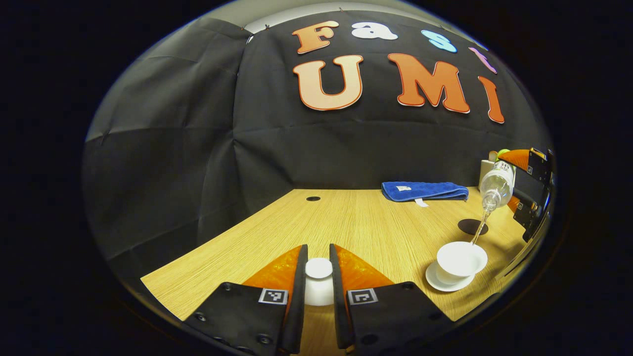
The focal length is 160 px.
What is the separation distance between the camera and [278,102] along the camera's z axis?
0.612m

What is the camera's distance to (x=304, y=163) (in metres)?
0.691

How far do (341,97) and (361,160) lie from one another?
305 mm

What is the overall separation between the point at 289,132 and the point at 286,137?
27 mm

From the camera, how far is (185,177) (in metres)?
0.430

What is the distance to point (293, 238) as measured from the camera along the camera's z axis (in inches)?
12.12

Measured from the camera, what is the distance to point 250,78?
1.898 ft

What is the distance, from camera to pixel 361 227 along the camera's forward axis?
34.8 cm

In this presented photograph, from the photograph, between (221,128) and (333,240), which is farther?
(221,128)

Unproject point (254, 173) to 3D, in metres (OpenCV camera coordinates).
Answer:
(-0.302, -0.038, 0.725)

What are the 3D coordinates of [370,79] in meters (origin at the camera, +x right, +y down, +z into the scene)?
(0.214, -0.457, 0.487)

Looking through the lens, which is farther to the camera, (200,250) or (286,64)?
(286,64)

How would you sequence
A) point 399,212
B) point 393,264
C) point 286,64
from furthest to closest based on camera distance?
point 286,64 → point 399,212 → point 393,264

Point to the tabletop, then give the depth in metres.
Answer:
(356,222), 0.378 metres

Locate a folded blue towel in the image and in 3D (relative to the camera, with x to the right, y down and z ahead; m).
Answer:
(424, 191), at (0.397, 0.048, 0.487)

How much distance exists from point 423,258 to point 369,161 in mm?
491

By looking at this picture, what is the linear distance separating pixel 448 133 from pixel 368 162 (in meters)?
0.389

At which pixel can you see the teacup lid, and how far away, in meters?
(319, 280), 0.090 meters

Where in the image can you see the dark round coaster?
(472, 226)

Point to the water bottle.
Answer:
(496, 184)

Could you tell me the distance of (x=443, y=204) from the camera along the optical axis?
0.393 m

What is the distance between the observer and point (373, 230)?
0.325 metres
